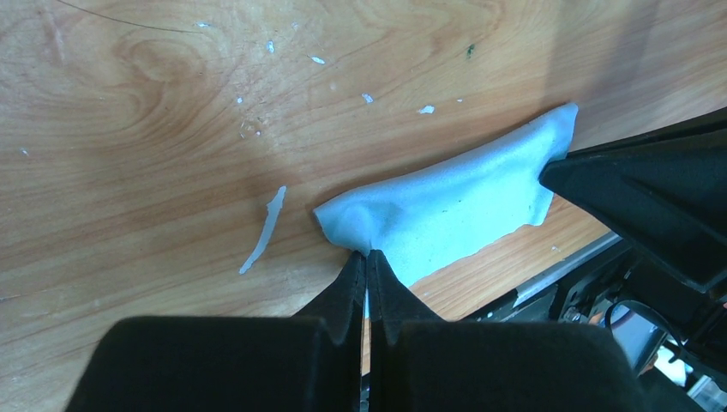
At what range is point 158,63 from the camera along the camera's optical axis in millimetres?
86

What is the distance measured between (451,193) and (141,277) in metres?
0.115

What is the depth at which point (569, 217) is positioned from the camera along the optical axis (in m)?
0.240

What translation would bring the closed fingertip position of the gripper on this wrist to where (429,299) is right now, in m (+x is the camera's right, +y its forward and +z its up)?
(0.032, 0.047, -0.029)

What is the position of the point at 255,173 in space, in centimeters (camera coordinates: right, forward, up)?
(-3.5, 11.2, 1.1)

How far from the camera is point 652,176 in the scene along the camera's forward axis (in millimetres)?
154

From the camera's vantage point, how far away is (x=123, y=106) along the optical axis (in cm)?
8.6

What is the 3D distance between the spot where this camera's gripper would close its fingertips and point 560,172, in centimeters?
10.4

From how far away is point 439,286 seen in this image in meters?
0.196

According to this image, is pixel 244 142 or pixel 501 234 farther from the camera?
pixel 501 234

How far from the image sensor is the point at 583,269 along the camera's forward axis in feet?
0.958

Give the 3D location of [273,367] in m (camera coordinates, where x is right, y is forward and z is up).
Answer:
(-0.008, 0.031, -0.013)

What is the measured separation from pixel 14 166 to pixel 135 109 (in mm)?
27

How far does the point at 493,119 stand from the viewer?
157mm

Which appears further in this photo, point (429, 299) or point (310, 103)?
point (429, 299)

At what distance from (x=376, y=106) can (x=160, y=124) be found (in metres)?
0.064

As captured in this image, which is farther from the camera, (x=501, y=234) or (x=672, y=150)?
(x=501, y=234)

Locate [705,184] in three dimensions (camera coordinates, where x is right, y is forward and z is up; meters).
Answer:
(0.132, 0.144, 0.010)

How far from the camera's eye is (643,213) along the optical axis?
0.163 metres

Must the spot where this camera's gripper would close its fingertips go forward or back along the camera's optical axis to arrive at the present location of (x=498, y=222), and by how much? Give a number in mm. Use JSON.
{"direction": "forward", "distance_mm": 41}

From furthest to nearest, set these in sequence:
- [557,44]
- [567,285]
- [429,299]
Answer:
[567,285] → [429,299] → [557,44]

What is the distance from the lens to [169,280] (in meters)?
0.113

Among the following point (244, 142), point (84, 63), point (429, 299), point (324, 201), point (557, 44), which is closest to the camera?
point (84, 63)

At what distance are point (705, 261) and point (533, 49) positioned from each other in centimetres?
11.4

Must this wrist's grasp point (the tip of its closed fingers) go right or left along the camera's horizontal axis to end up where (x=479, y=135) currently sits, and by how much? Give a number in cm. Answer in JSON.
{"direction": "right", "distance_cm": 4.7}

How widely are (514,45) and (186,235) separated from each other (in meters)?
0.136

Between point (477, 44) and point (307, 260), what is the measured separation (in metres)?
0.101
